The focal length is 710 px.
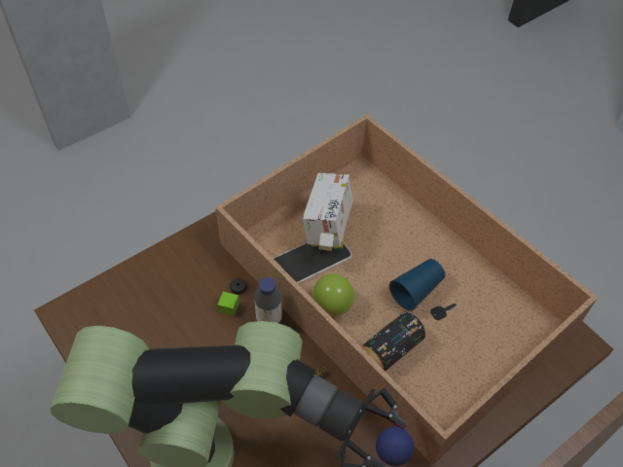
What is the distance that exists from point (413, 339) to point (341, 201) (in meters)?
0.30

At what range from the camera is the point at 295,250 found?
4.732 feet

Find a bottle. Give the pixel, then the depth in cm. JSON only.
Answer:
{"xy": [268, 302], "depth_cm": 126.9}

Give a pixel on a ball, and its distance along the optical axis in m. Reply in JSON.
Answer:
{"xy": [394, 446], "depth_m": 1.029}

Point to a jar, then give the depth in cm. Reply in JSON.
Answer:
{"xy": [395, 340], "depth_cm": 126.7}

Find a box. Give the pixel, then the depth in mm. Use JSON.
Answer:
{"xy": [328, 207], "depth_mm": 1365}

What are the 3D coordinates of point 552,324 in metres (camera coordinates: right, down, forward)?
(0.463, 0.175, 1.362)

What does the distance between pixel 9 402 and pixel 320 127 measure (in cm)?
151.9

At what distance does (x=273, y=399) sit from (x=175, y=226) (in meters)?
1.62

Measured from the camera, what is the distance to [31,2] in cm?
229.0

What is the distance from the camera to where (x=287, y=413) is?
106.3cm

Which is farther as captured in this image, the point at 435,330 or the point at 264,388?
the point at 435,330

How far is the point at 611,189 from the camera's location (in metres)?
2.72

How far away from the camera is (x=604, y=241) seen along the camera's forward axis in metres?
2.57

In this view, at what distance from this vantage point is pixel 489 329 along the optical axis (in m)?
1.35

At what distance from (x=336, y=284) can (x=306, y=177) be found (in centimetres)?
29.5

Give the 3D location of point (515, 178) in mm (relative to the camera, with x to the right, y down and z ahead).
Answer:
(788, -213, 2743)

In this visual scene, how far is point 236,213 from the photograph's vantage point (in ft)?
4.63

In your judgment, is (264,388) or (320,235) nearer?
(264,388)

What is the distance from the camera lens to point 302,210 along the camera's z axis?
1.51 metres
